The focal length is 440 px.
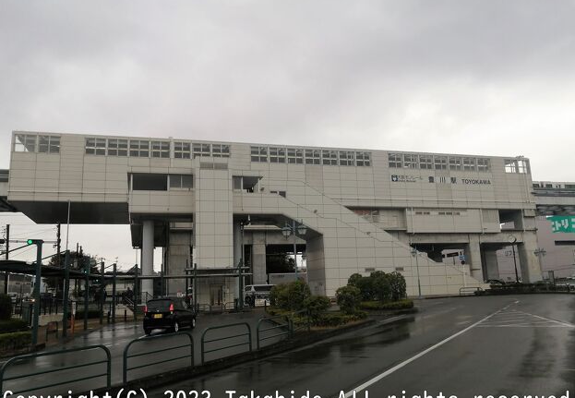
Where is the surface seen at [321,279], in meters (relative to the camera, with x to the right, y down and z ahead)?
(3.86, 9.08, 49.88)

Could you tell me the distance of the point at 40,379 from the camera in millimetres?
10499

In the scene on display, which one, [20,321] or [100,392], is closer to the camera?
[100,392]

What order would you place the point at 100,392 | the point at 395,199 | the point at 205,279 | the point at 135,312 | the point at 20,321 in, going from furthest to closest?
the point at 395,199, the point at 205,279, the point at 135,312, the point at 20,321, the point at 100,392

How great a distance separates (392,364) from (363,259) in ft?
129

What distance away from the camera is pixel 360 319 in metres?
22.2

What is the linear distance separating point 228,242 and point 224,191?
5.27 meters

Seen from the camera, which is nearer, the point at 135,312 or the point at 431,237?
the point at 135,312

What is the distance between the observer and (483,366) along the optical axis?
10256 millimetres

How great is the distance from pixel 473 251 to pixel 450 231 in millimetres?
4965

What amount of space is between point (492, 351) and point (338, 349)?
445 cm

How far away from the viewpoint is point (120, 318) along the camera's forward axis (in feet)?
114

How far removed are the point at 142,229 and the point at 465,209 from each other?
1969 inches

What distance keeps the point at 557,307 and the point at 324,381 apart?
24.3m

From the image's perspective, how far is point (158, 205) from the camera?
46058 mm

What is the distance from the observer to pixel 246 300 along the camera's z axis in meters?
44.1

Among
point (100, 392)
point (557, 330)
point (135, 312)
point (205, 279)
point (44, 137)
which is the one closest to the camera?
point (100, 392)

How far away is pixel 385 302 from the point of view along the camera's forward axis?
98.7ft

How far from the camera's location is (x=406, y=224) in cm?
6981

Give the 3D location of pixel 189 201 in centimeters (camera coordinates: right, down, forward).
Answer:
(-1046, 30, 4701)

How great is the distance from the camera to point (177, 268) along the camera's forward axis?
64.0 m

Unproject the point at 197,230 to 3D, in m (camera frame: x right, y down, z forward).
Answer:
(-9.06, 3.14, 44.06)

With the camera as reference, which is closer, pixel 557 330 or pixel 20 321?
pixel 557 330
